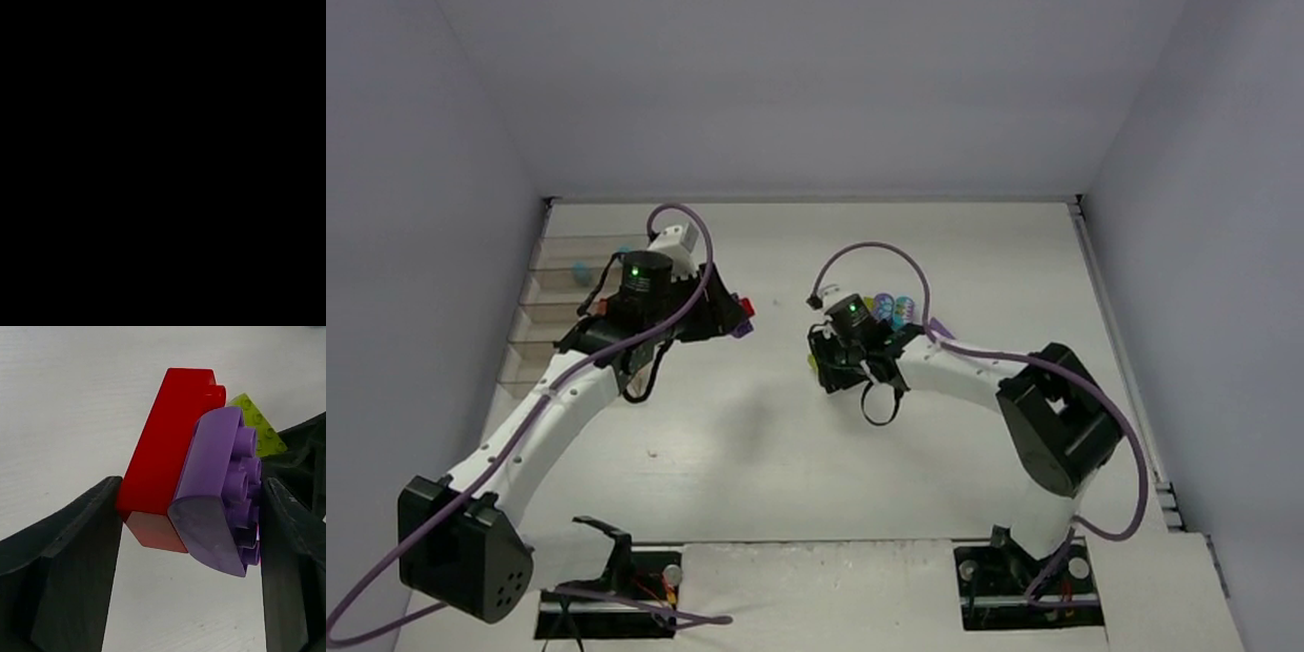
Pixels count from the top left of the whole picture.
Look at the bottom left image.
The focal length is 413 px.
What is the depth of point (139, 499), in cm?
12.7
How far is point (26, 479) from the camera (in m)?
0.295
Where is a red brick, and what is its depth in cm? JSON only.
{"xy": [165, 453], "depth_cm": 13.6}
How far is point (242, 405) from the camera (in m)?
0.354
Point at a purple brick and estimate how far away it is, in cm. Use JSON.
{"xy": [225, 487], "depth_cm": 11.2}
